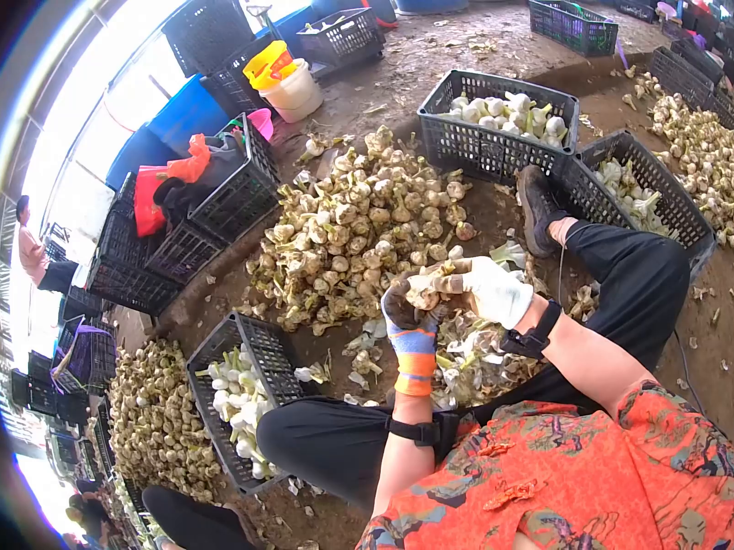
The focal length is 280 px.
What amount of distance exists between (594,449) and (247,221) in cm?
114.6

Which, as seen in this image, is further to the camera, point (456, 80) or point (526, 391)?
point (456, 80)

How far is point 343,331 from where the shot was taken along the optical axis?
0.812 meters

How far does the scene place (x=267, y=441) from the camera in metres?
0.375

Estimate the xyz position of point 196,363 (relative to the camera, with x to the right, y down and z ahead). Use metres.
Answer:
(-0.538, 0.258, 0.724)

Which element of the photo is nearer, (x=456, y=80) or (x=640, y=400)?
(x=640, y=400)

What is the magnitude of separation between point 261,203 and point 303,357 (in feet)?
1.721

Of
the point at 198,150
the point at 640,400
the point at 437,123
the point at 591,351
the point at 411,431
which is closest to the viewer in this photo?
the point at 640,400

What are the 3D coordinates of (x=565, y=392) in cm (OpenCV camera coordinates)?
(30.2, 18.4, 33.2)

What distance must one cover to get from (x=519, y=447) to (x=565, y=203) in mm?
706

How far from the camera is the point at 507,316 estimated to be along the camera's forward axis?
1.073 feet

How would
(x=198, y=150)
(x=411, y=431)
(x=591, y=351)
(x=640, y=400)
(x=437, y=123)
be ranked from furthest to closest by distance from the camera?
(x=198, y=150) > (x=437, y=123) > (x=411, y=431) > (x=591, y=351) > (x=640, y=400)

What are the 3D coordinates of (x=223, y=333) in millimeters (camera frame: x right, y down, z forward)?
(-404, 154, 701)

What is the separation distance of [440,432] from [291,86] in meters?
1.222

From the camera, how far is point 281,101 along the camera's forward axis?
0.975 m

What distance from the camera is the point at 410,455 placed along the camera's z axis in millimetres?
332

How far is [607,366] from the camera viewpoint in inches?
9.34

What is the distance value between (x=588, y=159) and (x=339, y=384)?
943 mm

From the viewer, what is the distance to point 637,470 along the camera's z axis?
3.76 inches

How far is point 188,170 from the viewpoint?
762mm

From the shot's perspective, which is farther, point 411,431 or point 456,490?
point 411,431

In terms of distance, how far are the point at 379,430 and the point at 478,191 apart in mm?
710

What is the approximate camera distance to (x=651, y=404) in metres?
0.136
